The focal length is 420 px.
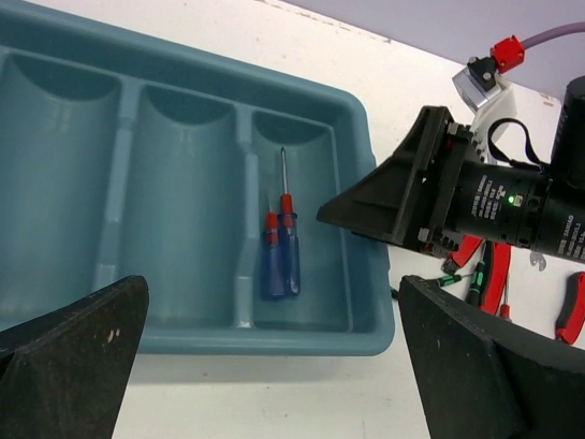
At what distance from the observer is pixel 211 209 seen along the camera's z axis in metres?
0.444

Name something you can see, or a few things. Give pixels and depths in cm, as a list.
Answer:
- loose red handle (576,307): 61.8 cm

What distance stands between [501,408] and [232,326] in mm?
309

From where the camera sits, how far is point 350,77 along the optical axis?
646 mm

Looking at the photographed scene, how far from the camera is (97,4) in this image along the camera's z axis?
51.1 centimetres

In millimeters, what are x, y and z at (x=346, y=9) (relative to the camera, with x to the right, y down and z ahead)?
(85, -335, 679)

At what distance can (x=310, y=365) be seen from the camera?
1.425ft

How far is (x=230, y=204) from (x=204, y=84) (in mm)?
131

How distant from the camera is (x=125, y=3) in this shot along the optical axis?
0.529m

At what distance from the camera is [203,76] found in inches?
17.11

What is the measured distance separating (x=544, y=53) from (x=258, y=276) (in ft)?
2.349

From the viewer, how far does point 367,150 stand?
1.528 feet

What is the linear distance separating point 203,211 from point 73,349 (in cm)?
35.0

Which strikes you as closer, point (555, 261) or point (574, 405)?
point (574, 405)

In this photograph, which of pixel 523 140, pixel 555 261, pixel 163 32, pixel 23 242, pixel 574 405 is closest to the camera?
pixel 574 405

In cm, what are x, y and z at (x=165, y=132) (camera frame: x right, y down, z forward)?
(-13.9, -9.5, 46.3)

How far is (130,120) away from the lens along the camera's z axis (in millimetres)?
401

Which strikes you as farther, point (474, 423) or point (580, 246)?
point (580, 246)
